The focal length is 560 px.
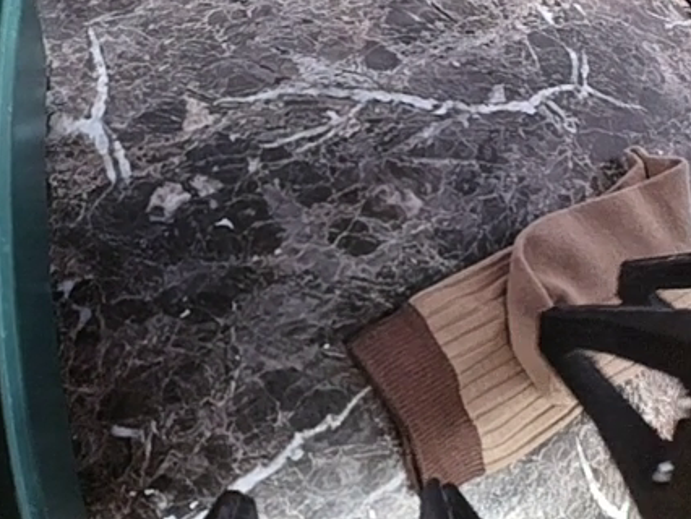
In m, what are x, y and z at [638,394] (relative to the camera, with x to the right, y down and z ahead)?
(0.136, 0.065, 0.231)

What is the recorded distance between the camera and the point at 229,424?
181 millimetres

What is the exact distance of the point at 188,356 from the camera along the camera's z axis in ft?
0.598

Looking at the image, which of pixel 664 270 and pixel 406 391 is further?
pixel 406 391

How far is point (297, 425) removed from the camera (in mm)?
187

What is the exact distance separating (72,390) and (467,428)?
0.141 metres

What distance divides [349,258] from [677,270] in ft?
0.382

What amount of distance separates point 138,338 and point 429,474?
113mm

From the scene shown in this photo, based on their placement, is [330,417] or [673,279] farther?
[330,417]

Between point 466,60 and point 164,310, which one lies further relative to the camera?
point 466,60

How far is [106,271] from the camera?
0.592 ft

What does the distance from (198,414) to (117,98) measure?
0.398ft

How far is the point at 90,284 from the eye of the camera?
0.178 metres

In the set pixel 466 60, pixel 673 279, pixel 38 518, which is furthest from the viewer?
pixel 466 60

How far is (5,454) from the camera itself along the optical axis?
154 mm

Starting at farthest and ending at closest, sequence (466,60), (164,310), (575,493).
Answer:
(466,60) > (575,493) > (164,310)

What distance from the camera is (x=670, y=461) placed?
112mm

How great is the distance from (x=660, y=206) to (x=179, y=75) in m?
0.221

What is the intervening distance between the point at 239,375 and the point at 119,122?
0.339 feet

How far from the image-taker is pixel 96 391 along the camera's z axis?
170 millimetres

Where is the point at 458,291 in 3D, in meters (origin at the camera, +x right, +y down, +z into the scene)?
(0.042, 0.012, 0.207)

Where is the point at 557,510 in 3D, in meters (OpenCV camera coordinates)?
(0.088, 0.105, 0.206)

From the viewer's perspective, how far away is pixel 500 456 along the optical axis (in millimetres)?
203
